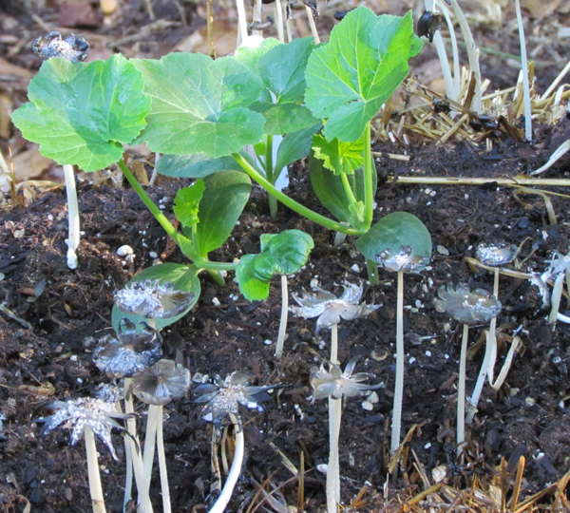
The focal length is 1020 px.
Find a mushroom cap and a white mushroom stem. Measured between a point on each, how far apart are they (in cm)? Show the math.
Mushroom cap: pixel (466, 304), depth ≈ 49.8 cm
White mushroom stem: pixel (399, 368), depth ≈ 53.2 cm
Offset in the image plane ≈ 4.5 cm
Depth offset = 53.2 - 49.8 = 3.4 cm
Straight-line distance = √(offset in the image plane² + depth offset²) = √(4.5² + 3.4²) = 5.6 cm
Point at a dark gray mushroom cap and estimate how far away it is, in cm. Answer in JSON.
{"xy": [128, 351], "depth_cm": 45.3}
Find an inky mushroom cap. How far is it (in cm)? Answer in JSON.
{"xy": [85, 418], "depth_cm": 44.2}
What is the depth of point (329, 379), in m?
0.475
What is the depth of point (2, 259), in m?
0.655
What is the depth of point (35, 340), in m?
0.604
